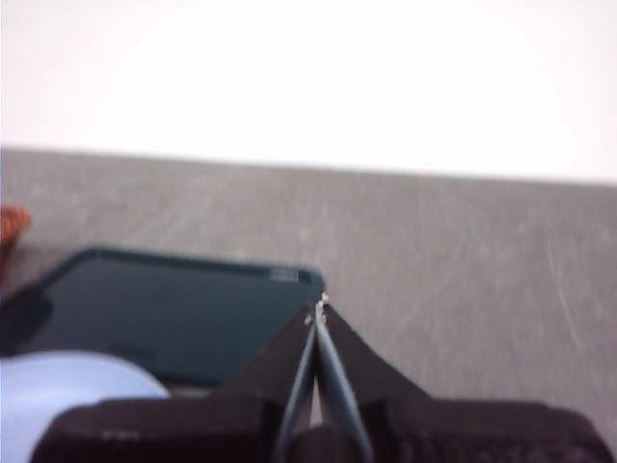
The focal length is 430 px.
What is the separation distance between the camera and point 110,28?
0.74 meters

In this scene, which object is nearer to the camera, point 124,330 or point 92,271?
point 124,330

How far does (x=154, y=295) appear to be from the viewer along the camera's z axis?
39.8 cm

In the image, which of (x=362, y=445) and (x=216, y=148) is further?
(x=216, y=148)

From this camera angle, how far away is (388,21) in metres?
0.68

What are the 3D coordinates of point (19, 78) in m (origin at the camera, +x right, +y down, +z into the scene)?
(-0.537, -0.275, 0.788)

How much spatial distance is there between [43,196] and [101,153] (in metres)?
0.22

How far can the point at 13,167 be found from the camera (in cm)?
73.6

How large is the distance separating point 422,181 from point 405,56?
204mm

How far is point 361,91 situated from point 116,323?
539 millimetres

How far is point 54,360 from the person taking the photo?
272mm

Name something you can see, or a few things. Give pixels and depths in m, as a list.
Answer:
- black tray (164, 308): 0.381 m
- plate (67, 386): 0.272 m

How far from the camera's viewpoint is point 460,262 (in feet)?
1.59

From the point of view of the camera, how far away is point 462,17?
667 millimetres

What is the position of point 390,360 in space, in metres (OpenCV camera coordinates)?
(0.058, 0.102, 0.341)

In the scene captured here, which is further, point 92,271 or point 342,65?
point 342,65

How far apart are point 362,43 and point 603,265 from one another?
0.47m

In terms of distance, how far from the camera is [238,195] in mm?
655
